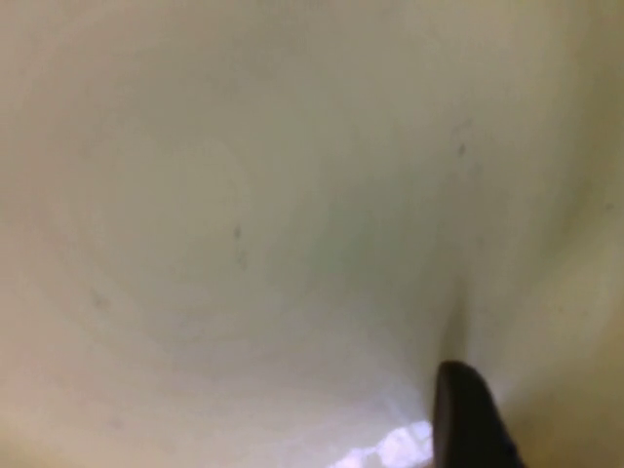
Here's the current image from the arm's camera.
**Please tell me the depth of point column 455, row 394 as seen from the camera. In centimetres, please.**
Roughly 10.0 cm from the viewpoint.

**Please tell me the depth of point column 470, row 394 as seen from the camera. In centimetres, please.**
Roughly 10.0 cm from the viewpoint.

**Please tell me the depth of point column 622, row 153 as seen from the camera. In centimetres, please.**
Roughly 11.8 cm from the viewpoint.

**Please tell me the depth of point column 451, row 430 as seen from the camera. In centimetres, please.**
Roughly 9.1 cm from the viewpoint.

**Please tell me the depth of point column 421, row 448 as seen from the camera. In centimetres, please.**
Roughly 14.1 cm from the viewpoint.

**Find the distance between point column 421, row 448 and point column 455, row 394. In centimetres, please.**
My estimate is 4.6 cm.

